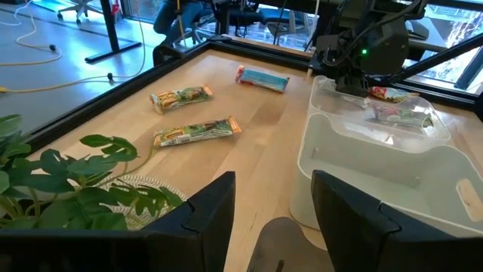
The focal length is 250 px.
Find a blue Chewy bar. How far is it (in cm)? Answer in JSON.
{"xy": [249, 76], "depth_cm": 56.3}
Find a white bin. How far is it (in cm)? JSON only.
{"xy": [410, 178], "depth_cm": 35.0}
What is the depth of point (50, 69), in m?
2.334
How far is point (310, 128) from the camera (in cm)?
34.8
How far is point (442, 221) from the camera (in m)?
0.218
